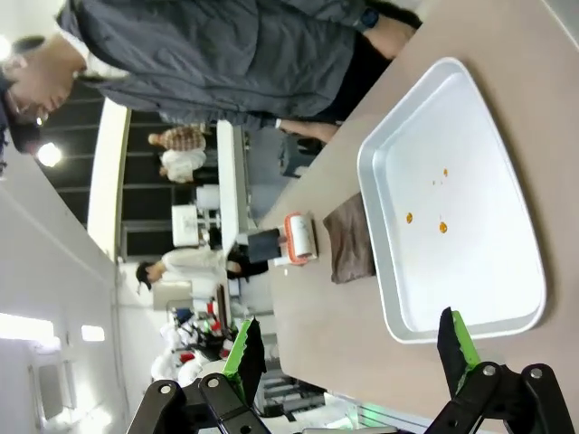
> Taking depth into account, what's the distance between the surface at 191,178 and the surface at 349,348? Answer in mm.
Looks like 5207 millimetres.
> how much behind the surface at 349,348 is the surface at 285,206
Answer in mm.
It's 389 millimetres farther away.
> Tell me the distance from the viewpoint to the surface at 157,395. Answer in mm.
Depth: 83 millimetres.
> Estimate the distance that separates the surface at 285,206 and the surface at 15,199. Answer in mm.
Straight line: 2299 millimetres.
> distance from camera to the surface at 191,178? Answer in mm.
About 5464 millimetres from the camera.
